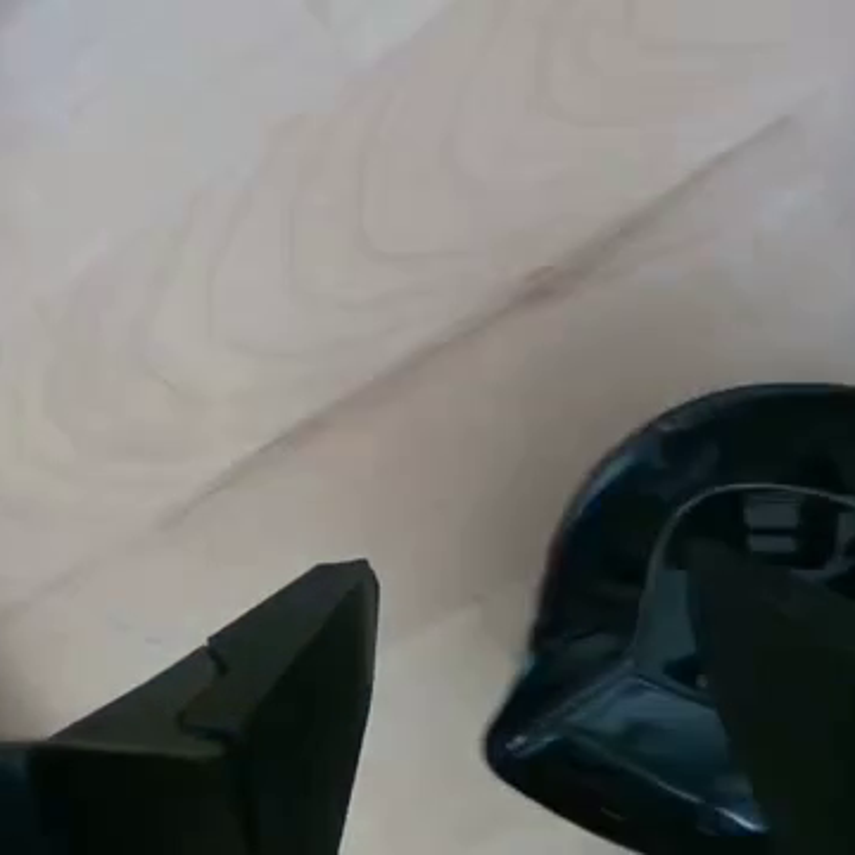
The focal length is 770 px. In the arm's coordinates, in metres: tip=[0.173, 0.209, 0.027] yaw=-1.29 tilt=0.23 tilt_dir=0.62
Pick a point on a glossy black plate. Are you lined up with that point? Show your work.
Glossy black plate: at (806, 445)
Going straight down, the gripper lands at: (525, 513)
Gap right in the image ≈ 0.039 m
Gap up in the image ≈ 0.017 m
Image right, in the arm's axes = (cos(yaw), sin(yaw)) = (cos(-1.29), sin(-1.29)) = (0.277, -0.961)
Image up, in the arm's axes = (-sin(yaw), cos(yaw)) = (0.961, 0.277)
Move = gap right · image right + gap up · image up = 0.039 · (0.277, -0.961) + 0.017 · (0.961, 0.277) = (0.027, -0.033) m
Goal = tip + move = (0.173, 0.209) + (0.027, -0.033) = (0.200, 0.176) m
Length of the move = √(0.027² + (-0.033)²) = 0.043 m
Lined up (within 0.02 m)? 0.043 ≥ 0.02, so no
